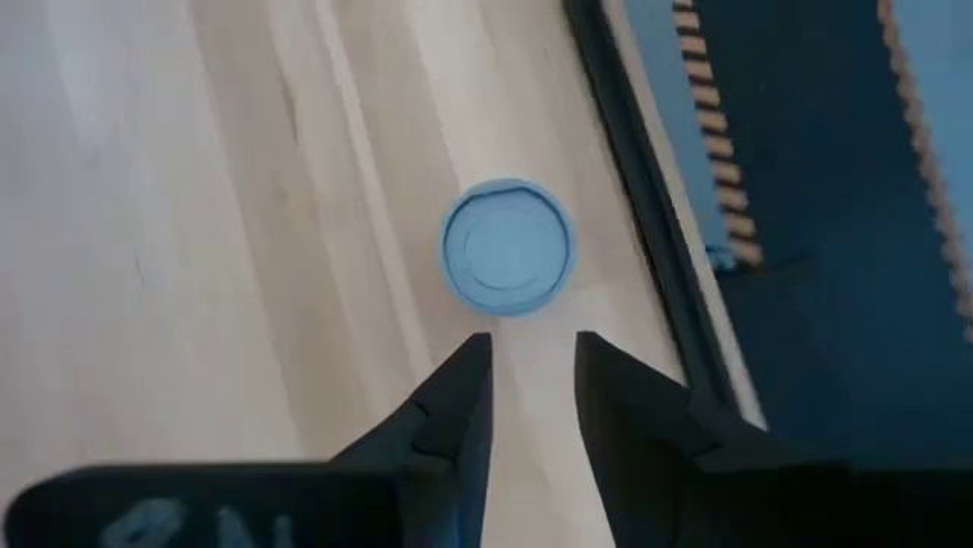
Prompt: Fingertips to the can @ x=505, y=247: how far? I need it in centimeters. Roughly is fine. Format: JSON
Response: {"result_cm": 13}

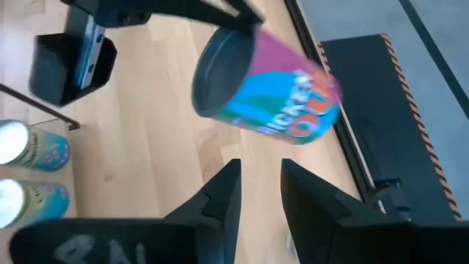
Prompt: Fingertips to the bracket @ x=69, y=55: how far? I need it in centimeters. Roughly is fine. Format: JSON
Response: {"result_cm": 13}

